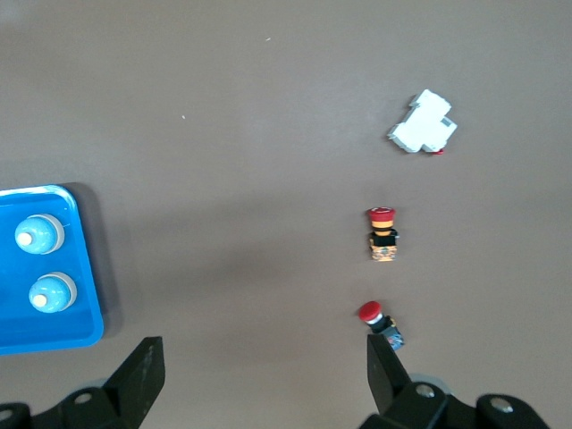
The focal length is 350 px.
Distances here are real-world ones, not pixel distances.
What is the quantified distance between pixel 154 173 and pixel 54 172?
162 mm

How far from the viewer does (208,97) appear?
0.51m

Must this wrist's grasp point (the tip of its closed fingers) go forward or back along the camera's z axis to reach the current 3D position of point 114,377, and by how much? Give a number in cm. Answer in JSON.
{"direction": "back", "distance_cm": 4.8}

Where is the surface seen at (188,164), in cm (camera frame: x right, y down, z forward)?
(-15.3, -7.9, 52.9)

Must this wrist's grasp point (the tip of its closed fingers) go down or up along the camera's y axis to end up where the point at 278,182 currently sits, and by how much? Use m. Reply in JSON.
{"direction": "up", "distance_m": 0.110}

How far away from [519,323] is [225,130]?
0.56 m

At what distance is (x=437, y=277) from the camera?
544mm

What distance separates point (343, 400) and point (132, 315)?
1.267 feet

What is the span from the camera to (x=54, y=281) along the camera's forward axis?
0.53 meters

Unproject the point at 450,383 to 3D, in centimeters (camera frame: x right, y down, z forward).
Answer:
(27.2, 28.2, 57.6)

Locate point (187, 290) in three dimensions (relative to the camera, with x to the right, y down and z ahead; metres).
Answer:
(-0.165, 0.121, 0.565)

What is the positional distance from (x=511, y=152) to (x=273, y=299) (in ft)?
1.39

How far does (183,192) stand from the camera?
1.760ft

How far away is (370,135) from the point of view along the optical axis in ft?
1.68

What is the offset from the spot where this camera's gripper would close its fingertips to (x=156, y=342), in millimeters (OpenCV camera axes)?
(-45, -6, -19)

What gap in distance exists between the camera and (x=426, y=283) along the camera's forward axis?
0.55 m

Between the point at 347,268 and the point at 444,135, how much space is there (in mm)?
241

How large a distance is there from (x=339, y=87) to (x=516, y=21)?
257mm

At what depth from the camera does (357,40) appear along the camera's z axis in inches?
19.23

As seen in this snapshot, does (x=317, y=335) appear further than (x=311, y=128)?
Yes

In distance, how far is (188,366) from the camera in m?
0.59

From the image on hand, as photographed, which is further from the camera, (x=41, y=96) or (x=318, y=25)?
(x=41, y=96)

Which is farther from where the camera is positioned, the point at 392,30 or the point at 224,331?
the point at 224,331

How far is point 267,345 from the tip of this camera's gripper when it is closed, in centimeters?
44.2

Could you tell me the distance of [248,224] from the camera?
1.777ft
